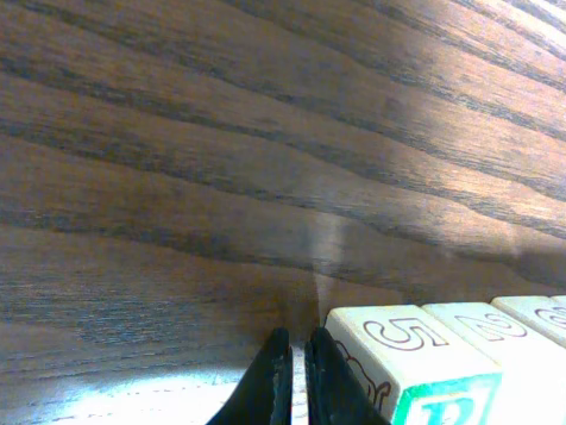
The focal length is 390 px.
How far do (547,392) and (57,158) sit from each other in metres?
0.118

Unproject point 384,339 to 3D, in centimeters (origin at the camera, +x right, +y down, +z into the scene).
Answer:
(2.3, 2.8, 8.5)

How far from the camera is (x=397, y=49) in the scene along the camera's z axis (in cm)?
8.5

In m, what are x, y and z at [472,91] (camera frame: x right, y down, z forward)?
(0.048, -0.031, 0.096)

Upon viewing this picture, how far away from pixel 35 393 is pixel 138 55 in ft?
0.223

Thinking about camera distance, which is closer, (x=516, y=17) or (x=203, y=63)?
(x=203, y=63)

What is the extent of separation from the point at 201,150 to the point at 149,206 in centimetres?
1.5

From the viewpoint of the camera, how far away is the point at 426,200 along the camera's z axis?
10.0cm

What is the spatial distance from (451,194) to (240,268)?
60 mm

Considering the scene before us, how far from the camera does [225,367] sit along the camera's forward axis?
0.092 meters

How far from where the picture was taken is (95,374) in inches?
3.17

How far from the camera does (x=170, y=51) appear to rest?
0.225 ft

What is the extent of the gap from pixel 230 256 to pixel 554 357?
83 mm

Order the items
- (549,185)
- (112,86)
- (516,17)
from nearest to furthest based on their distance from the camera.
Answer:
(112,86)
(516,17)
(549,185)

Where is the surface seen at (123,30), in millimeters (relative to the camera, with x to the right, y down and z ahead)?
(-27, -30, 65)

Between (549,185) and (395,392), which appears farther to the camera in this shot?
(549,185)

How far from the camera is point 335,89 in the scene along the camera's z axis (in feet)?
0.269

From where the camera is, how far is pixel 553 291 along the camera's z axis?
13.5cm

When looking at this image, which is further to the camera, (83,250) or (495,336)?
(495,336)

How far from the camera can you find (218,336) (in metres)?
0.089

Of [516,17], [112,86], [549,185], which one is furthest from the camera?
[549,185]

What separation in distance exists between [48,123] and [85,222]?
18 millimetres

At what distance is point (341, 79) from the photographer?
82 mm
